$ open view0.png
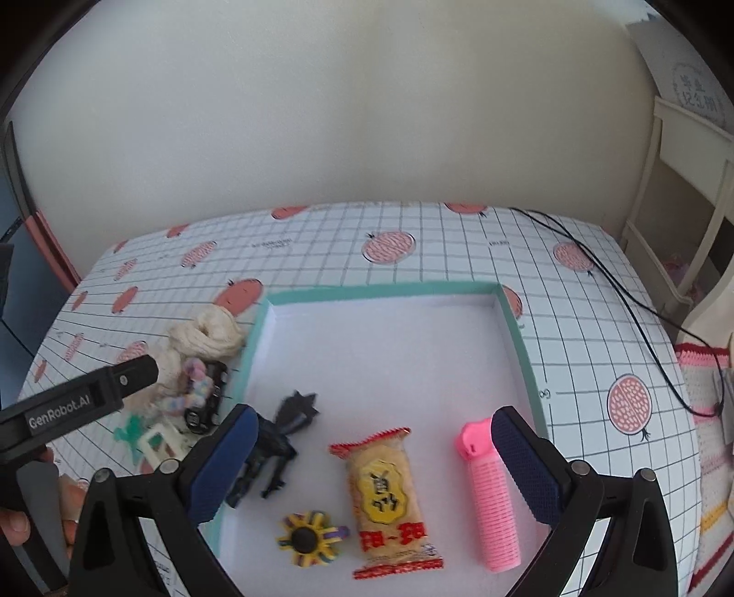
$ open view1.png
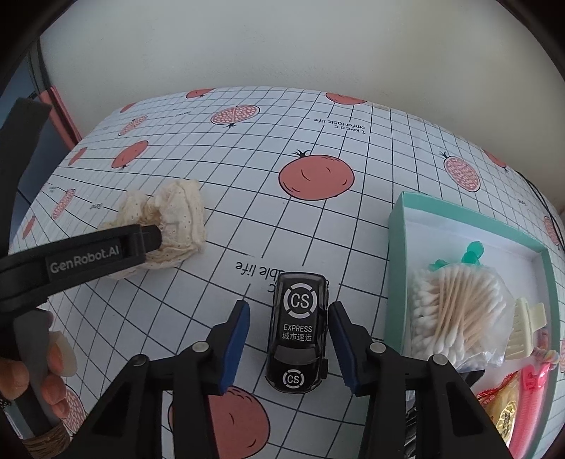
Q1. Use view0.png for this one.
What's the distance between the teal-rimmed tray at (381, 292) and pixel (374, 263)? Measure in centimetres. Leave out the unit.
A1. 8

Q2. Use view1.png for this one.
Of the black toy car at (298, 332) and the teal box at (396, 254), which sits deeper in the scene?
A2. teal box

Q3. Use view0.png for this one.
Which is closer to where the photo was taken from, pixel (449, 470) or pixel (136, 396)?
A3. pixel (449, 470)

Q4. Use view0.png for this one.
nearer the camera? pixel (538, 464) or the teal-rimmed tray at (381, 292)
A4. pixel (538, 464)

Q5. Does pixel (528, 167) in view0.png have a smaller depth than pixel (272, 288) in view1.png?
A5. no

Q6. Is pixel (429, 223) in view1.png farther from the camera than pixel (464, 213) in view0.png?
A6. no

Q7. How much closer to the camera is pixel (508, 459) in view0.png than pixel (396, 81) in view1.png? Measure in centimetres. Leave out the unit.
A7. 18

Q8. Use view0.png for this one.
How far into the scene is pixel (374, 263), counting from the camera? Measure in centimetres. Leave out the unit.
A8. 32

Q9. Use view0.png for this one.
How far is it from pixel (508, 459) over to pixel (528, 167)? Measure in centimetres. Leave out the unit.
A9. 48

